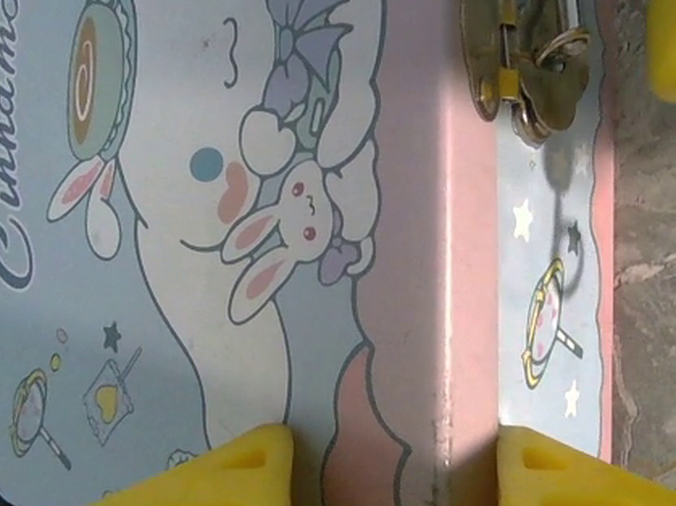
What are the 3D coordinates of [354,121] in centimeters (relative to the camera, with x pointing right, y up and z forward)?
(0.2, 1.7, 8.3)

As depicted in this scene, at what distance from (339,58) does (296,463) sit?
5.6cm

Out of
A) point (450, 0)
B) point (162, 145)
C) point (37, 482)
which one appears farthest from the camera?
point (37, 482)

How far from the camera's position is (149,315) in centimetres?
11.2

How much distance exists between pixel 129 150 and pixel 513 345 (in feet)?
0.242

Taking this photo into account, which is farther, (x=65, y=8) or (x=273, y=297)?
(x=65, y=8)

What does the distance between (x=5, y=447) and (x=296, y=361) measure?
94 mm

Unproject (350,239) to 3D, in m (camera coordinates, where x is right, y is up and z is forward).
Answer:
(0.002, 0.002, 0.084)

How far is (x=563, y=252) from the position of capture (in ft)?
0.354

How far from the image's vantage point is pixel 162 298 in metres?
0.110

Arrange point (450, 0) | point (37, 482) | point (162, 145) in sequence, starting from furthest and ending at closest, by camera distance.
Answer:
point (37, 482), point (162, 145), point (450, 0)

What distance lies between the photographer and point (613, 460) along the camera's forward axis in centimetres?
13.2

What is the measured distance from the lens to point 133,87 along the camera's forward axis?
11.3cm

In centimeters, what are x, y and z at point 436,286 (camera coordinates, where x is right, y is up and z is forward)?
(1.2, -0.4, 7.6)

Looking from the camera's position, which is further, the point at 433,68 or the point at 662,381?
the point at 662,381

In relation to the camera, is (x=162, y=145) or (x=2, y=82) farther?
(x=2, y=82)

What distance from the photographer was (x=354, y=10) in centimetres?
8.2

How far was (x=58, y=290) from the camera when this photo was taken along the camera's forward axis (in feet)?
0.429

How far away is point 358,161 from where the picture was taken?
3.26 inches

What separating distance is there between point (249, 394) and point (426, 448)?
3.1cm

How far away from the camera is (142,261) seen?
4.43 inches
